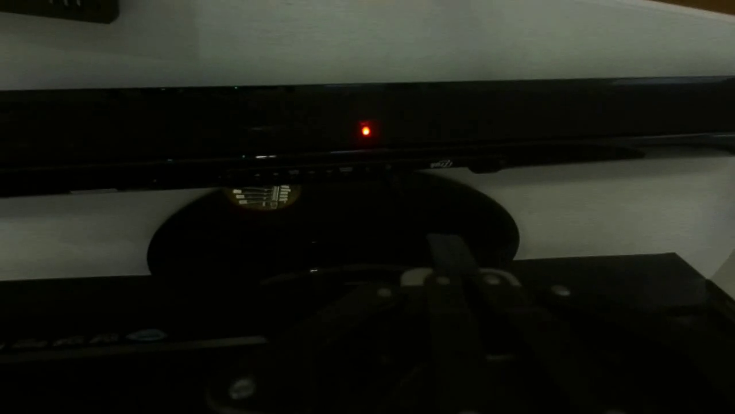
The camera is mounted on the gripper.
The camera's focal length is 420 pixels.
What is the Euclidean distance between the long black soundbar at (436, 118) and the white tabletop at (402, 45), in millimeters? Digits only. 74
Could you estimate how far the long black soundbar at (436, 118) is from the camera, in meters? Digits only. 0.324
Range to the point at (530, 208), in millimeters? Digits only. 476
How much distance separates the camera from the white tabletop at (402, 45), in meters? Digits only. 0.349
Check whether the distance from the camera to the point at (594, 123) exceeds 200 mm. Yes.
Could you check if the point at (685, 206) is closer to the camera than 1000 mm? Yes.
